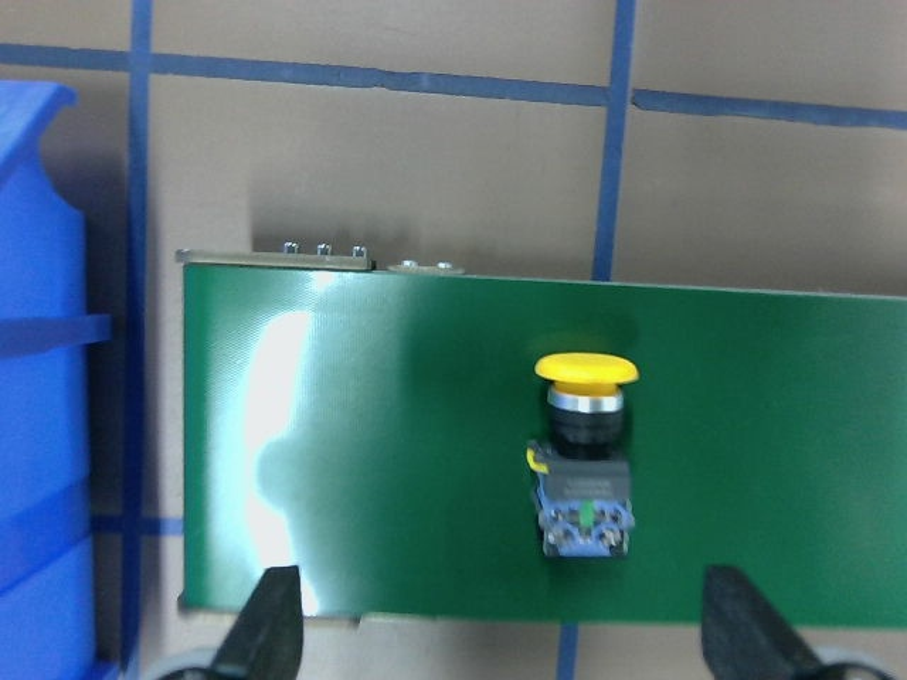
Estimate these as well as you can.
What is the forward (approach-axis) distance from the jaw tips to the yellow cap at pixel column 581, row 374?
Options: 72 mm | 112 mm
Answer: 112 mm
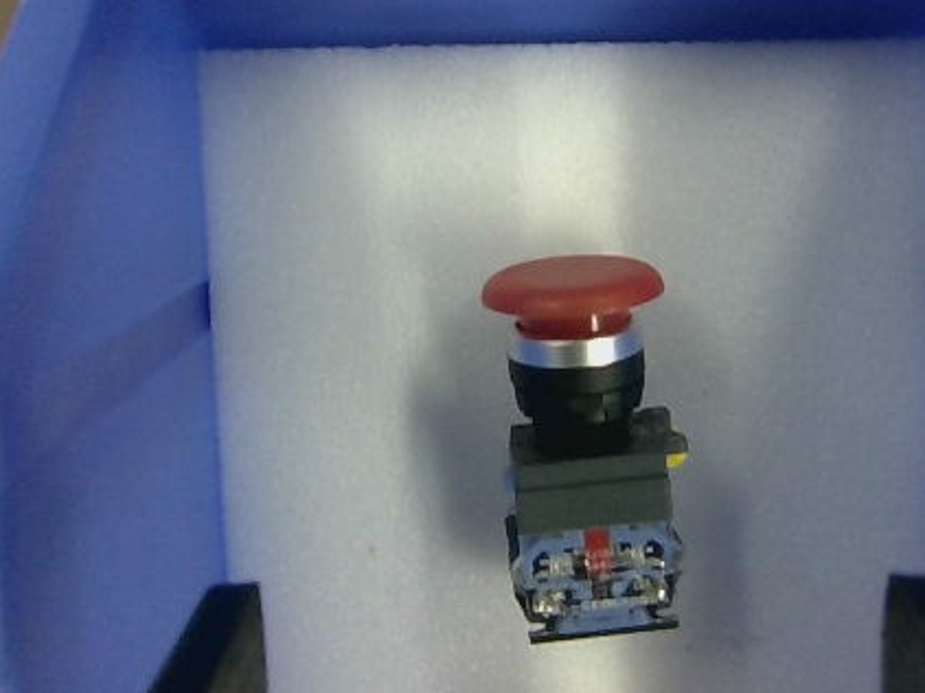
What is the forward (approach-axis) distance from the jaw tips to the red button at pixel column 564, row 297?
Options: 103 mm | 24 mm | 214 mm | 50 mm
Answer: 50 mm
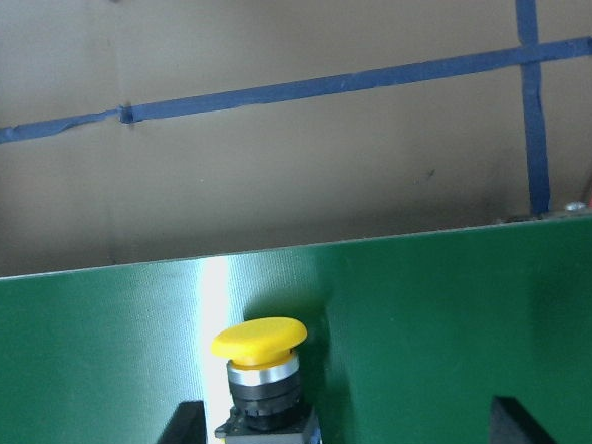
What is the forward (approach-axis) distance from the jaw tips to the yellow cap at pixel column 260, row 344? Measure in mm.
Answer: 23 mm.
